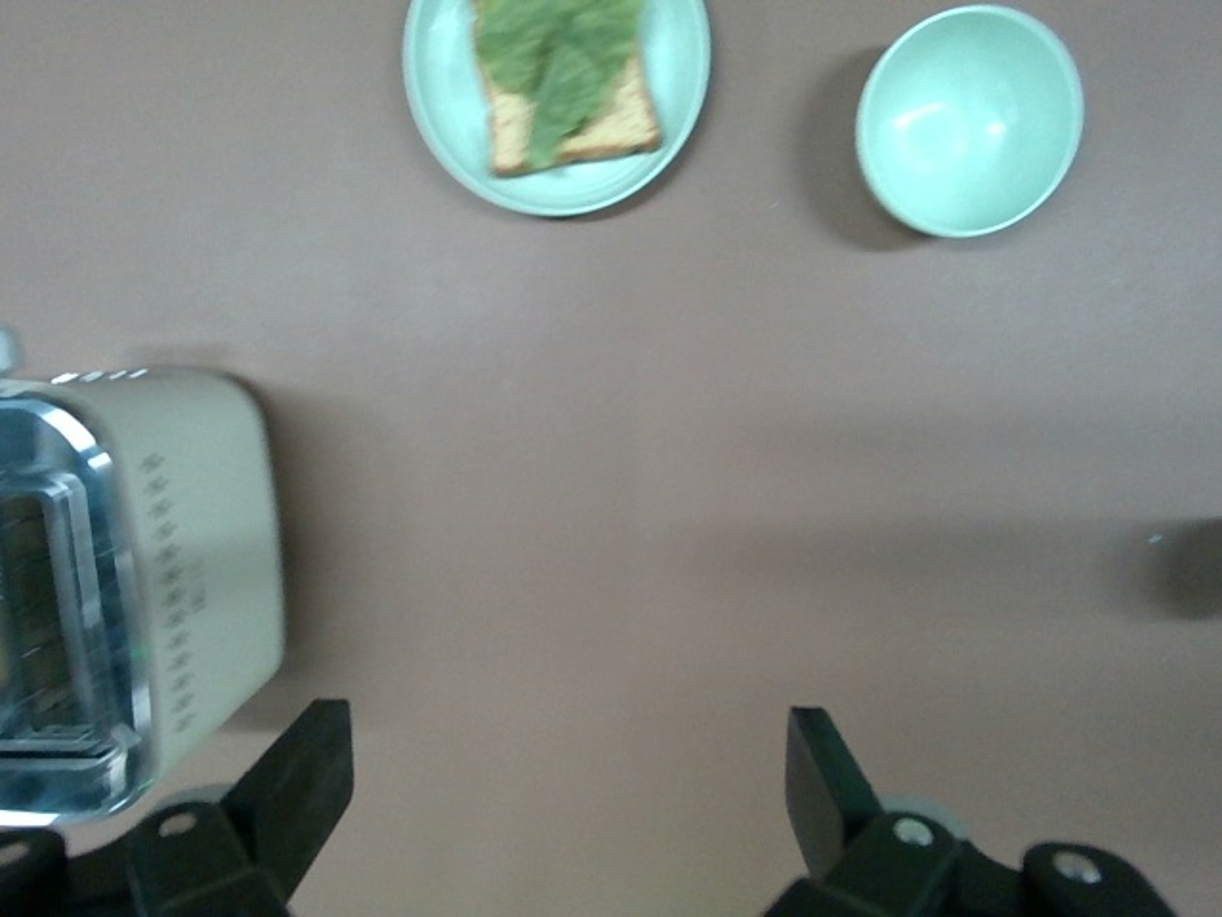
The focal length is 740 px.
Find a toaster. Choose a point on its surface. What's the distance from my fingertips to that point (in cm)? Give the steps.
Where the fingertips would meet: pixel (570, 746), depth ≈ 16.4 cm
Toaster: pixel (142, 593), depth ≈ 40.4 cm
Ahead = object depth − fingertip depth = 40.4 − 16.4 = 24.0 cm
Right of the fingertips ≈ -25.1 cm
Down from the fingertips ≈ 0.7 cm
Distance = √(ahead² + right² + down²) = √(24.0² + (-25.1)² + 0.7²) = 34.7 cm
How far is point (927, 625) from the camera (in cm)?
56.5
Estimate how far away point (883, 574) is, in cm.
56.0
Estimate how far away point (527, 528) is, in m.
0.562
